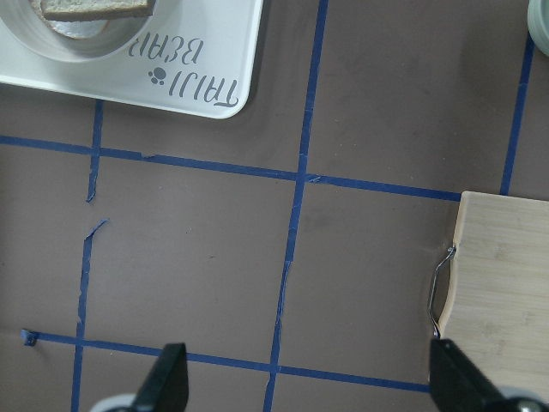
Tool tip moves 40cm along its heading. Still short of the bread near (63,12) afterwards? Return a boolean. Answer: False
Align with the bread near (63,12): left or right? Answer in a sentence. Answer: In this image, the bread near (63,12) sits on the gripper's left.
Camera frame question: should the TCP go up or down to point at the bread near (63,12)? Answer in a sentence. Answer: In my own camera frame, to point at the bread near (63,12) I have to go up.
